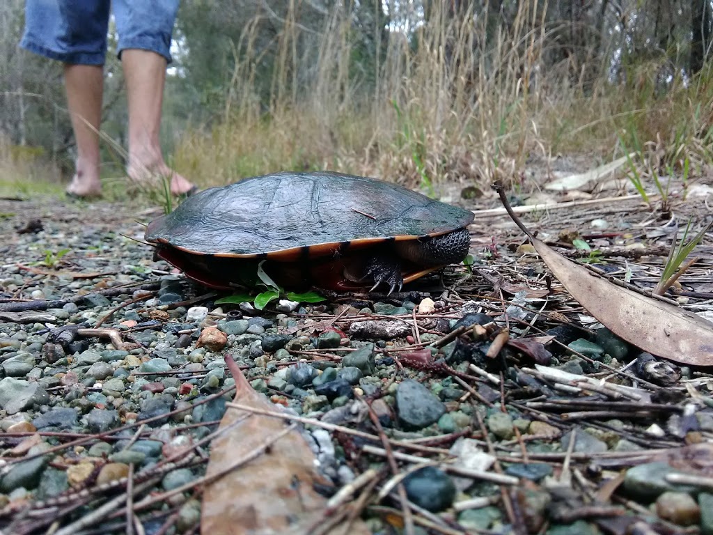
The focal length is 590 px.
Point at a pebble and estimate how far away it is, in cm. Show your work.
Location: (652, 481)
Endpoints: (624, 479), (695, 487)
Apparent size = √((695 − 624)² + (487 − 479)²) = 71 px
True size ≈ 2.4 cm
Distance = focal length × true size / apparent size = 590 × 2.4 / 71 = 19.9 cm
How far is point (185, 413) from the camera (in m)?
0.25
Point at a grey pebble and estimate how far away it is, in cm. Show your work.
Location: (379, 329)
Endpoints: (349, 329), (410, 329)
Apparent size = 410 − 349 = 61 px
True size ≈ 3.2 cm
Distance = focal length × true size / apparent size = 590 × 3.2 / 61 = 31.0 cm
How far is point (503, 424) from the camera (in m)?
0.23
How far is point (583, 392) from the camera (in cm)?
25.0
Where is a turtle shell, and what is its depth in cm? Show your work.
Location: (299, 217)
Endpoints: (148, 229), (471, 212)
Apparent size = √((471 − 148)² + (229 − 212)²) = 323 px
True size ≈ 20.6 cm
Distance = focal length × true size / apparent size = 590 × 20.6 / 323 = 37.6 cm
